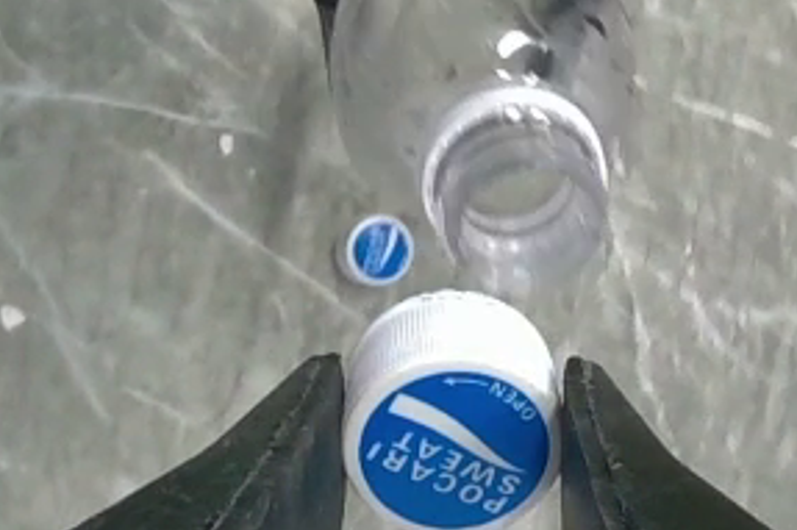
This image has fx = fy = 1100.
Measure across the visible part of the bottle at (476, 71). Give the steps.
True size ≈ 5.8 cm
Endpoints: (332, 42), (631, 104)
Size in the image = √((631 - 332)² + (104 - 42)²) = 305 px
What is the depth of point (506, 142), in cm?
17.4
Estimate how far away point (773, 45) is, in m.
0.550
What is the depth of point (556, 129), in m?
0.176
